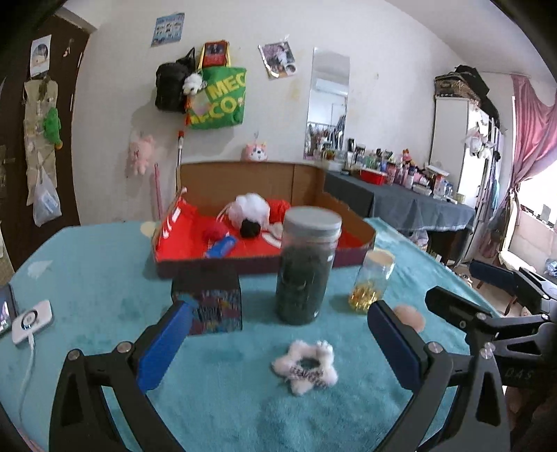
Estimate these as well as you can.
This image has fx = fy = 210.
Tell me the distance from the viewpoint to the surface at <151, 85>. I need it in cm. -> It's 91.1 centimeters away.
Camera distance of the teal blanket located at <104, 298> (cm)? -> I'd say 22.2 centimeters.
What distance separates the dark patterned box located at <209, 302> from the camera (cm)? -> Roughly 19.3 centimeters from the viewpoint.
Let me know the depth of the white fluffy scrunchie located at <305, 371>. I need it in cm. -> About 17.1 centimeters from the camera.
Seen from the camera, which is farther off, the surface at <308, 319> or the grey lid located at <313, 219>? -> The surface at <308, 319> is further.
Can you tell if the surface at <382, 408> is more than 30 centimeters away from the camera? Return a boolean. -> false
